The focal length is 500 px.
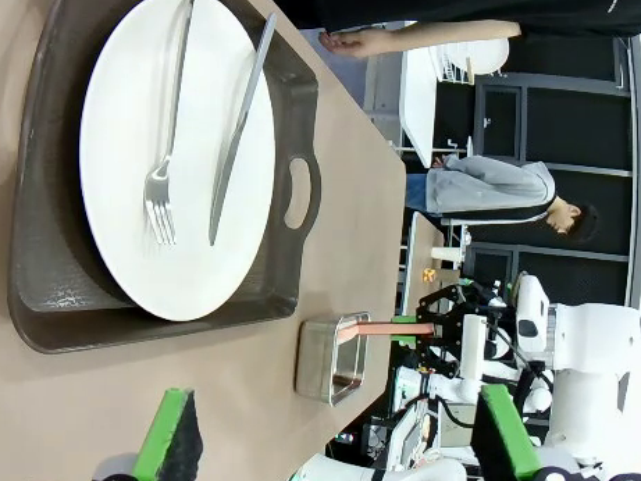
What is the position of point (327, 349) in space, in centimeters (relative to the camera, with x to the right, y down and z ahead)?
(0.9, 14.1, 64.1)

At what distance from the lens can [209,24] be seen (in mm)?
376

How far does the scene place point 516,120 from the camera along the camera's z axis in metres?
4.336

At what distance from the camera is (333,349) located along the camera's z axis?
25.21 inches

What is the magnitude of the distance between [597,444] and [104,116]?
67.1 cm

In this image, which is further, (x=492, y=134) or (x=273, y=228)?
(x=492, y=134)

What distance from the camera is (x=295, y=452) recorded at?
2.244 feet

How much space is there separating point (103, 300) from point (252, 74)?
0.238 metres

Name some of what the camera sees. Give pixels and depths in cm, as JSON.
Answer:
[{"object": "tray", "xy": [47, 266], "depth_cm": 27.6}]

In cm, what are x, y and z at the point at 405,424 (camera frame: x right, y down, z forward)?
(43.0, 93.6, 243.2)

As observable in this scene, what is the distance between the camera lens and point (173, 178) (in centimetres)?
37.0

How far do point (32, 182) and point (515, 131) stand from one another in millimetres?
4618

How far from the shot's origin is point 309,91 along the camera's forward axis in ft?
1.902

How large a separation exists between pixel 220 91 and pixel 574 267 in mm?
4270

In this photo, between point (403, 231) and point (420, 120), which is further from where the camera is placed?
point (403, 231)

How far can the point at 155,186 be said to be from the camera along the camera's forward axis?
1.137 feet

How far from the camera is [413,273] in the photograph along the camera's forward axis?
2.305 metres

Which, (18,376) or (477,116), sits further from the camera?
(477,116)
